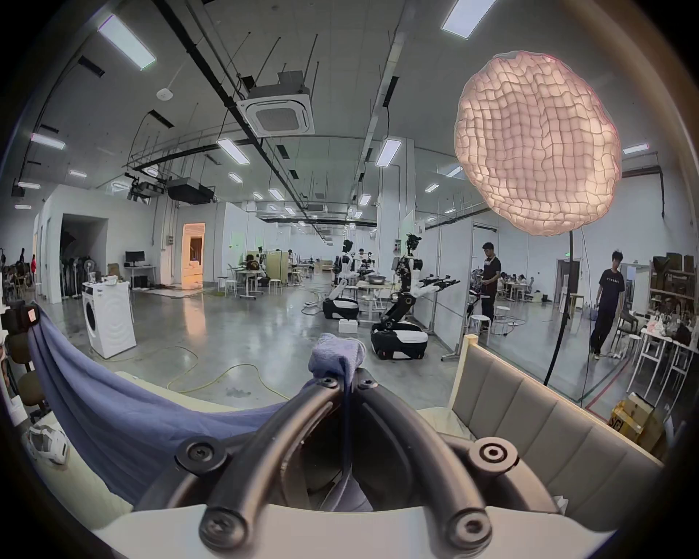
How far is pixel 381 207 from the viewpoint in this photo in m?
5.79

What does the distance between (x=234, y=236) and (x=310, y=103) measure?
5.74 m

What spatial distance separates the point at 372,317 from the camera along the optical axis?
401.1cm

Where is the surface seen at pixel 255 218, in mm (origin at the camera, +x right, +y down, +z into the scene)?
(-3474, -2244, 6893)

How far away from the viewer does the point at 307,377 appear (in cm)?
190.8

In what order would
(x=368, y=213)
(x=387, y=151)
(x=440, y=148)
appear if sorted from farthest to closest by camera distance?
(x=368, y=213) > (x=440, y=148) > (x=387, y=151)

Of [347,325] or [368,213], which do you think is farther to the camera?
[368,213]

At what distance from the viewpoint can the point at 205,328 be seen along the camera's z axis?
282.6cm

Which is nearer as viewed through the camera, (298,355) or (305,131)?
(298,355)

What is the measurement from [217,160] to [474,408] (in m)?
8.52

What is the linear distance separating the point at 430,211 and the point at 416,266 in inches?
256.54

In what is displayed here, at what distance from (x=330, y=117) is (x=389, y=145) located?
253.4cm

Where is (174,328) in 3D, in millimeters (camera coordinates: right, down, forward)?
(-2885, 804, 2539)

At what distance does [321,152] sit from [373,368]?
688.4cm

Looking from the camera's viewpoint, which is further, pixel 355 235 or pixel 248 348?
pixel 355 235

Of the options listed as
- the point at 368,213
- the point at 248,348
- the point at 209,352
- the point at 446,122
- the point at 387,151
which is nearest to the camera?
the point at 209,352

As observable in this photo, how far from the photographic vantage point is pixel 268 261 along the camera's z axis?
664.9 cm

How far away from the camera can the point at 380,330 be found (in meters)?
2.51

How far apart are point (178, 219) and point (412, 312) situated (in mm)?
8054

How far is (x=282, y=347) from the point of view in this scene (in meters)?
2.60

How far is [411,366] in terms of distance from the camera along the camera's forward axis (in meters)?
2.21

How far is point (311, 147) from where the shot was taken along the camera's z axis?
5.96 m

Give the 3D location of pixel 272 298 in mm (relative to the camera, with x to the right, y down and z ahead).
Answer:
(-2140, 506, 5452)
